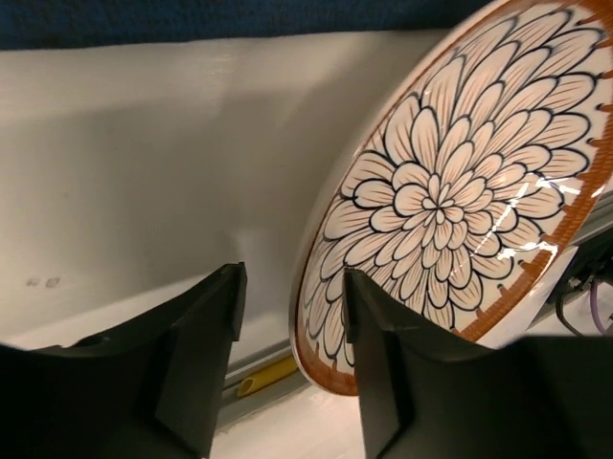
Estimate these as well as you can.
How much further away from here is the point at (565, 231) than the point at (382, 295)?
About 0.120 metres.
how far away is the point at (351, 69) from the camera in this shot
About 0.132 metres.
how much farther is the point at (153, 285) compared to the point at (47, 199)
About 0.034 metres.
How far into the scene is the point at (381, 343), counting from the camera?
About 0.080 metres.
How far away does the point at (351, 242) sit from the point where this was shot?
About 0.172 metres.
